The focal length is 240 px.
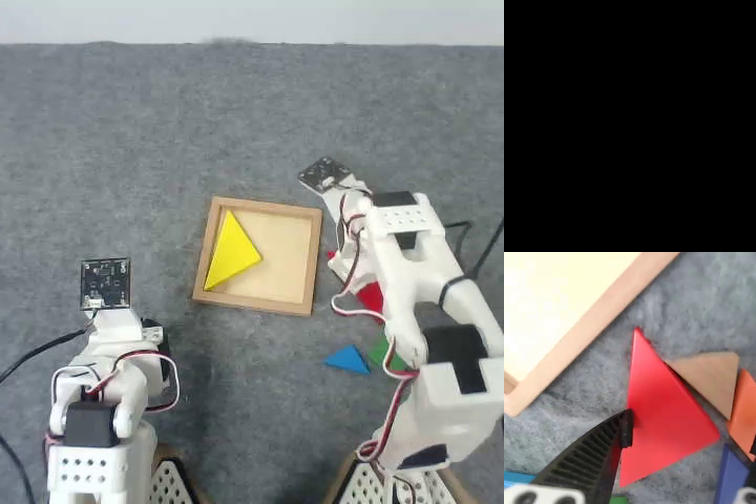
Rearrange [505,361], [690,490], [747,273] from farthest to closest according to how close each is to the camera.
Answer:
[690,490] → [505,361] → [747,273]

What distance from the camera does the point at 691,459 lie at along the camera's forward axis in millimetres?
139

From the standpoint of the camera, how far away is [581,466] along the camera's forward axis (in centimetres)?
8.8

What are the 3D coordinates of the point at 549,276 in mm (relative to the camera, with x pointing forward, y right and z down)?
(101, -34, -42)

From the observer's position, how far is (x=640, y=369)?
11.3cm

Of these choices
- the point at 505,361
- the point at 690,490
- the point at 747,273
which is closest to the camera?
the point at 747,273

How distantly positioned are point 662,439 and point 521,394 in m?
0.073

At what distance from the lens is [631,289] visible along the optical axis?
94mm

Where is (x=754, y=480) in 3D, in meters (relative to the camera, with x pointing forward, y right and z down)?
(0.079, 0.042, 0.034)

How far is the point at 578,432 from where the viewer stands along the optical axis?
13.5cm

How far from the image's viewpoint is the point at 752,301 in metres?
0.101

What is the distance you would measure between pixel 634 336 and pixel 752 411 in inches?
2.76

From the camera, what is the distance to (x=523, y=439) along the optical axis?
0.139 metres

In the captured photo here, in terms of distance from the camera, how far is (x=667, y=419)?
0.392 feet

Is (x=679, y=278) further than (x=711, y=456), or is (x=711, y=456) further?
(x=711, y=456)

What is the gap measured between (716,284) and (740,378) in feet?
0.150

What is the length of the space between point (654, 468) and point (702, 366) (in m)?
0.063

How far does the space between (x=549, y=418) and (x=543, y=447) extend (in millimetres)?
21

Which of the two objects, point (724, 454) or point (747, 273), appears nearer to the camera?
point (747, 273)

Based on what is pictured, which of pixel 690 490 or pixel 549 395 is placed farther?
pixel 690 490

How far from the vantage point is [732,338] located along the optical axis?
4.25 inches

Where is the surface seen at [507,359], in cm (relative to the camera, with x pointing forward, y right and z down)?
(11.8, -5.9, -0.9)

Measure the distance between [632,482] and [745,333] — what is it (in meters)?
0.102
